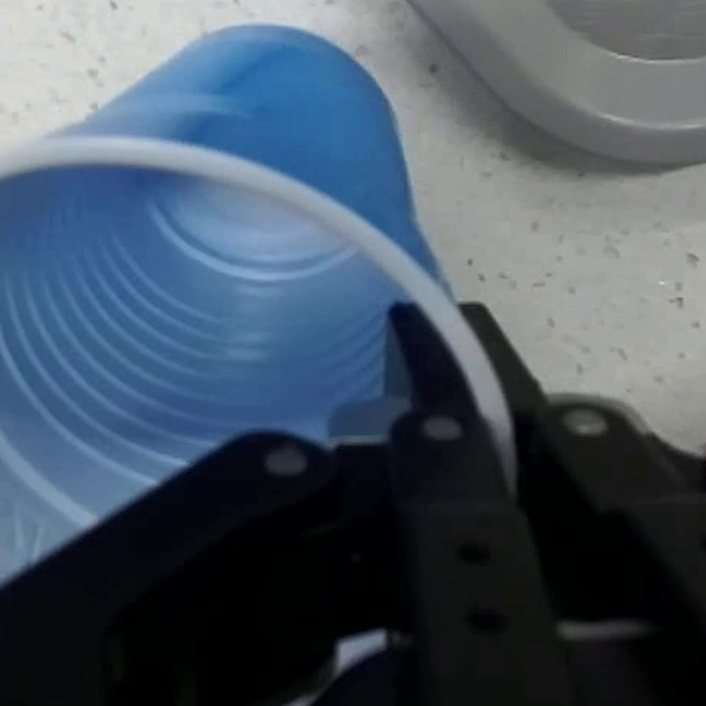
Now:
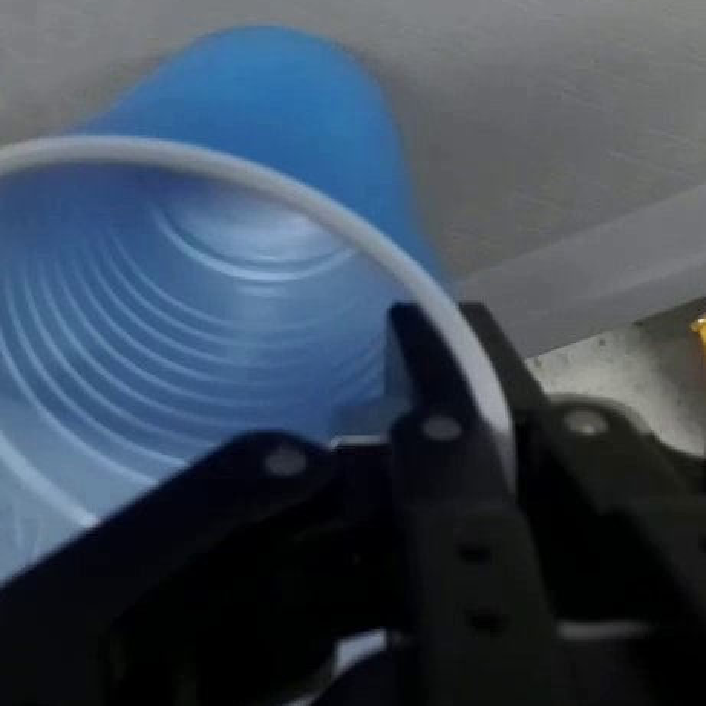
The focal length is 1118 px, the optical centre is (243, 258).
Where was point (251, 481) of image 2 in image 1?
on the gripper
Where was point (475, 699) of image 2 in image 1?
on the gripper
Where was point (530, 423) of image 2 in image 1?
on the gripper
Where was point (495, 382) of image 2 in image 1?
on the gripper
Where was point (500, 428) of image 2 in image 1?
on the gripper
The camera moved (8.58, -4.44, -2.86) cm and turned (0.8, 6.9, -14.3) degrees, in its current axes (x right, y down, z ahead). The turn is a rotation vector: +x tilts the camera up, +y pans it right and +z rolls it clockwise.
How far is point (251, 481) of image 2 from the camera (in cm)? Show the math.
Same point in image 1: it moves with the camera, so can't triangulate
Estimated depth ≈ 11.6 cm
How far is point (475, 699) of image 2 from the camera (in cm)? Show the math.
Same point in image 1: it moves with the camera, so can't triangulate
Estimated depth ≈ 7.8 cm
